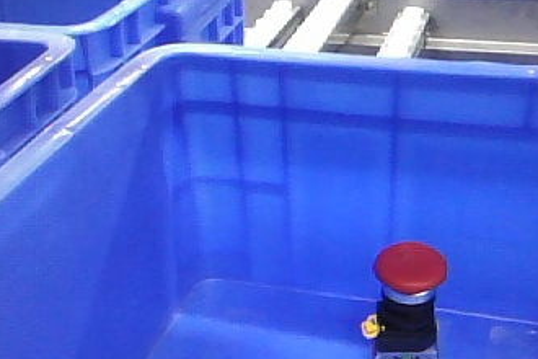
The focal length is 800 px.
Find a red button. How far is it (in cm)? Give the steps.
Pixel: (411, 268)
Endpoints: (374, 268), (445, 268)
Apparent size = 445 - 374 = 71 px
True size ≈ 3.6 cm
Depth = focal length × true size / apparent size = 800 × 3.6 / 71 = 40.6 cm
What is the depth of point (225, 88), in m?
0.441
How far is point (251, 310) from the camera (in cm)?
49.3
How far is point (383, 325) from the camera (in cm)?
42.2
